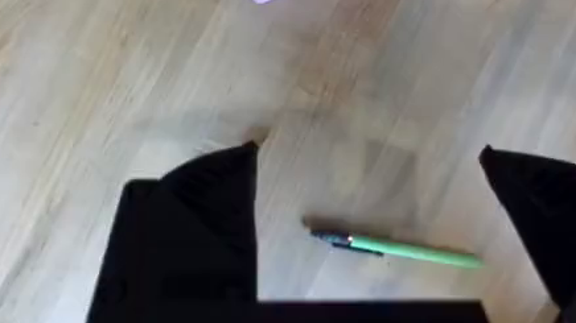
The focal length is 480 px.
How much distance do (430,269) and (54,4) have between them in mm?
395

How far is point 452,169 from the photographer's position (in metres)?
0.424

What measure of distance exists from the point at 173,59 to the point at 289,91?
104 mm

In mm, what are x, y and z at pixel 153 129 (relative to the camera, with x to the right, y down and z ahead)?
(-115, -27, 405)

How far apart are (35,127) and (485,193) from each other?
0.390 metres

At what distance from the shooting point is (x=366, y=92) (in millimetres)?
418

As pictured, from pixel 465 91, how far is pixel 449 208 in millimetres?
103

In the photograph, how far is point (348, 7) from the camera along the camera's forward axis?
1.367 feet

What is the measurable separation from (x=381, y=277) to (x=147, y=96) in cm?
25.2

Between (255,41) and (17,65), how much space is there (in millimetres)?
206

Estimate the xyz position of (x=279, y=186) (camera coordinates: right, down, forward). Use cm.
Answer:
(-0.8, 2.1, 41.2)

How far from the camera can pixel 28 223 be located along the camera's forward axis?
1.303 feet

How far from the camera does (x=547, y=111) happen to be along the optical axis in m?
0.431

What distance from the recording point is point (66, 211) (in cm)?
40.0

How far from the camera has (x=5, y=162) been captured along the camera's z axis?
0.396 meters

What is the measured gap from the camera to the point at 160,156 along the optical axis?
40.6cm

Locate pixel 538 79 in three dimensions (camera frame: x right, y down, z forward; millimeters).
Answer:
(217, -72, 430)

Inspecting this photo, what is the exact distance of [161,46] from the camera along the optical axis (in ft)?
1.331
